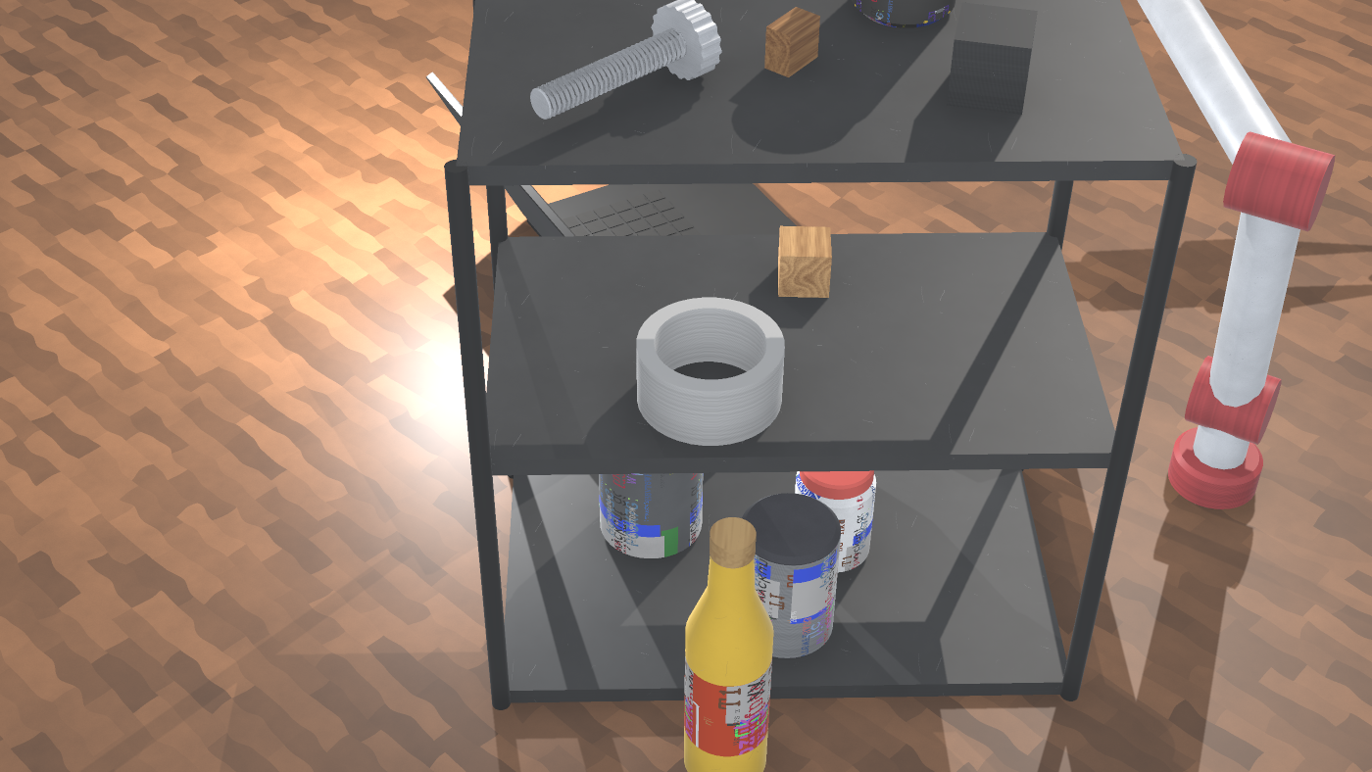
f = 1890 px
- Work out which of the can at (796,569) and the bolt at (669,47) is closer to the camera.
- The bolt.
- how far away is the spot at (1252,434) from the camera in this shot
No need to be exact.
- 1.5 m.
- Which is nearer to the camera, would you say: the spot at (1087,548) or the spot at (1281,145)?
- The spot at (1281,145).
- Tell me how far into the scene the block at (805,262) sits, measured from the camera. No need to be exact.
- 1.4 m.
- Tell me which of the spot at (658,771) and the spot at (905,191) sits nearer to the lens.
- The spot at (658,771).
- Find which of the spot at (476,475) and the spot at (906,609) lies farther from the camera.
- The spot at (906,609).
